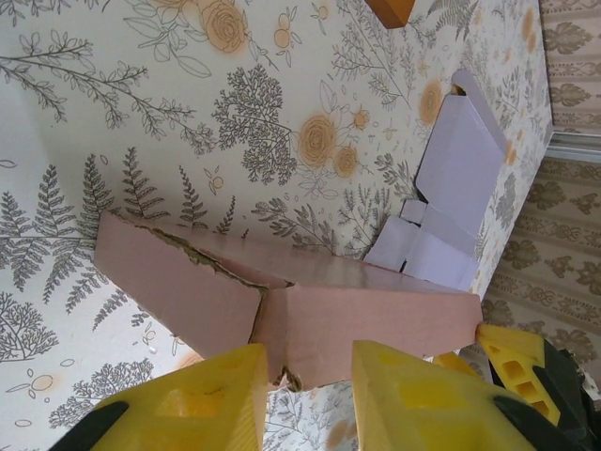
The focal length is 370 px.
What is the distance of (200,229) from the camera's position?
227 mm

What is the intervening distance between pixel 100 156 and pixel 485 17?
0.447 meters

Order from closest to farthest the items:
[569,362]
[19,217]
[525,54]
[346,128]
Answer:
[19,217] → [569,362] → [346,128] → [525,54]

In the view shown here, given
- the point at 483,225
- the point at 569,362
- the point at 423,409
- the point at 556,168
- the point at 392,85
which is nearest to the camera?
the point at 423,409

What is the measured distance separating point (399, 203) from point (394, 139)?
0.074 meters

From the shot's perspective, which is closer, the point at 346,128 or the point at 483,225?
the point at 346,128

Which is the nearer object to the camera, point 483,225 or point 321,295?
point 321,295

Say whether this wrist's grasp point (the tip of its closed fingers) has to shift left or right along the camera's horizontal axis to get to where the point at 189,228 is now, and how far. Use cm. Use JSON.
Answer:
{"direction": "left", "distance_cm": 7.0}

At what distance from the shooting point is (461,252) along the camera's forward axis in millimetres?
517

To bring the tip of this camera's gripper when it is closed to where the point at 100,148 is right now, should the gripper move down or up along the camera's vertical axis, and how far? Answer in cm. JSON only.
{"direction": "up", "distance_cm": 7.3}

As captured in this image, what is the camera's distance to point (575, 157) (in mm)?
773

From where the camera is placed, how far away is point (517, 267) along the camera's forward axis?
76.2 centimetres

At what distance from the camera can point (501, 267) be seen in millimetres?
780

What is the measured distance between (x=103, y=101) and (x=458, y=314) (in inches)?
8.49

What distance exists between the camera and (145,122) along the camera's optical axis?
0.629 feet

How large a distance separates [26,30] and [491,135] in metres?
0.518

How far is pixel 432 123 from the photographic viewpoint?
0.400 meters

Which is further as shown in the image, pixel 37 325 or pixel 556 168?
pixel 556 168

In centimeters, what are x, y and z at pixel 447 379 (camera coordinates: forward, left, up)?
(7.0, -2.8, -3.0)

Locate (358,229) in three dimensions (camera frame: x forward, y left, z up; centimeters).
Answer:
(35.6, -5.3, -0.4)

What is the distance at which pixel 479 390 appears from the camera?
0.065 metres

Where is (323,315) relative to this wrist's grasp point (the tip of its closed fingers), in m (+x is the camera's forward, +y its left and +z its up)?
(0.013, -0.004, 0.008)

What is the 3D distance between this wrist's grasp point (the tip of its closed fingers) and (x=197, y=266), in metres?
0.050

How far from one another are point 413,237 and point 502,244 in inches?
16.68

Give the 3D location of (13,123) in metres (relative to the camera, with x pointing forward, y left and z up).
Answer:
(0.155, 0.124, 0.044)

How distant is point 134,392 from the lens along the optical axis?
0.068 metres

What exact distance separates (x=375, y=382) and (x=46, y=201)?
0.173 meters
